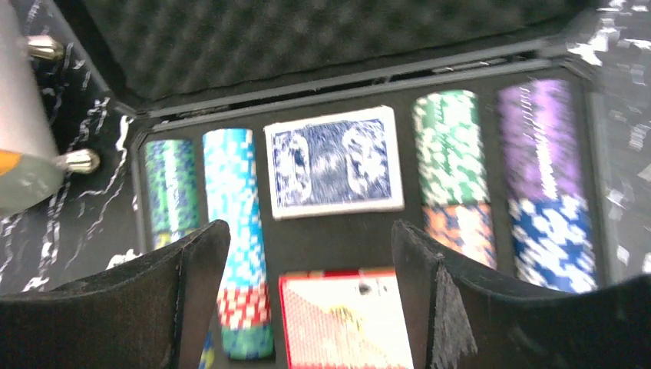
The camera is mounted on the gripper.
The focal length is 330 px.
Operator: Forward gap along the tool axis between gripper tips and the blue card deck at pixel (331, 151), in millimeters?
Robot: Roughly 80 mm.
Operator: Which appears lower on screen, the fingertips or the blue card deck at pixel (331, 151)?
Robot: The fingertips.
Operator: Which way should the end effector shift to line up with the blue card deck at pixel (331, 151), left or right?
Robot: Right.
